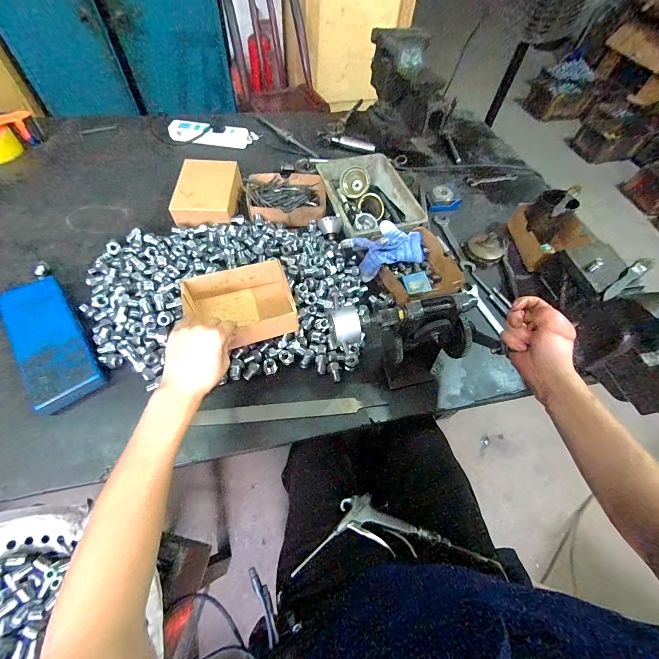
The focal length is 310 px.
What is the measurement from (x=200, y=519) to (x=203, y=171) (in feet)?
2.990

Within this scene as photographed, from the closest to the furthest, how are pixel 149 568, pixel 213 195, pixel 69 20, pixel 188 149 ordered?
pixel 149 568 → pixel 213 195 → pixel 188 149 → pixel 69 20

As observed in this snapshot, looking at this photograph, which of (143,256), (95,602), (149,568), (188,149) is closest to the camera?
(95,602)

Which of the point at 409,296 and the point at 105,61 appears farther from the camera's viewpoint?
the point at 105,61

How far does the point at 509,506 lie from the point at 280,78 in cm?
228.9

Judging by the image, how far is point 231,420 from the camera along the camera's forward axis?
467 millimetres

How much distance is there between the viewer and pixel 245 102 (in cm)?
169.0

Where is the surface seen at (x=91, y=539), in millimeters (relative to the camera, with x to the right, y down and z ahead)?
(-191, 168, 250)

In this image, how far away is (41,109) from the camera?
178.5 cm

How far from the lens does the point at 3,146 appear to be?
29.72 inches

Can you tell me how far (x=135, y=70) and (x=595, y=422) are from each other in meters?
2.400

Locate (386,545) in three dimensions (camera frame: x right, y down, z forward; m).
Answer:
(0.090, 0.339, 0.489)

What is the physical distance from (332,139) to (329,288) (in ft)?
1.804

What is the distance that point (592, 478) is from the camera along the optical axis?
37.1cm

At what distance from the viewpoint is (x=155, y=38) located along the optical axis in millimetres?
1624

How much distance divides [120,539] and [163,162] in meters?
0.831

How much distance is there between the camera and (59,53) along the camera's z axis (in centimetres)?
158.8

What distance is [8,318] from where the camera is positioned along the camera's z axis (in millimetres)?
493

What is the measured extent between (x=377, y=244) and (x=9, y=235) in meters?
0.765

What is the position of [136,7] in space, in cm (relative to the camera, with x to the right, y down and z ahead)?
(-94.5, -157.8, 152.7)

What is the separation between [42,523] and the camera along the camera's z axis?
421 mm

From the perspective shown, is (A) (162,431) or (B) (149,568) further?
(A) (162,431)

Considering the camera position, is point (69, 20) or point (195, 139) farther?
point (69, 20)
